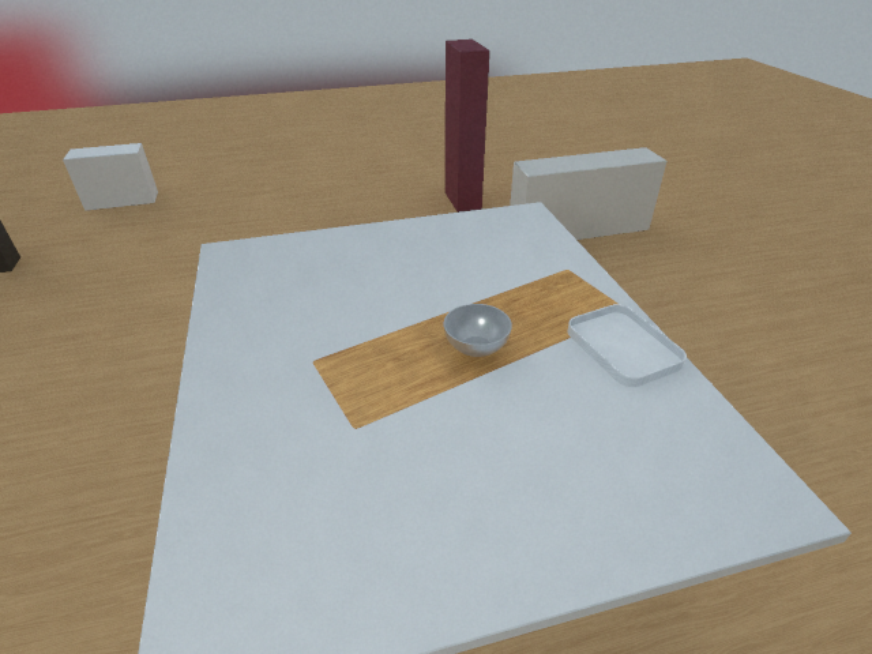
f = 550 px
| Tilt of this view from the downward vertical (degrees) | 52° |
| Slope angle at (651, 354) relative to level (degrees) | 0° |
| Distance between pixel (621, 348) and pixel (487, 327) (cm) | 28.4 cm |
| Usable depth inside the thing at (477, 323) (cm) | 5.9 cm |
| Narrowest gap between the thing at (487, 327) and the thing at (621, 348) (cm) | 14.0 cm |
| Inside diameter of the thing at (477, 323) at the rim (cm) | 13.2 cm |
